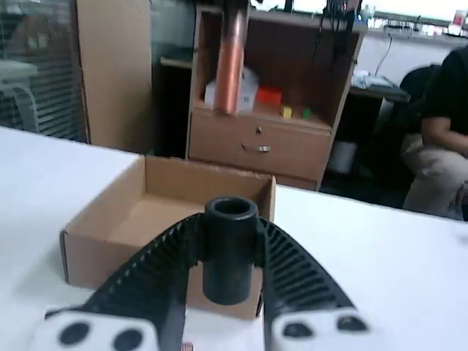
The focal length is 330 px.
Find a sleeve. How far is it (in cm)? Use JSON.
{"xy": [232, 249], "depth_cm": 12.1}
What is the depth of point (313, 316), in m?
0.078
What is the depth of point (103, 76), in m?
0.991
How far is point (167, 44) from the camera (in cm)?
140.2
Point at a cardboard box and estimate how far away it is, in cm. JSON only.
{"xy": [96, 249], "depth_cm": 23.1}
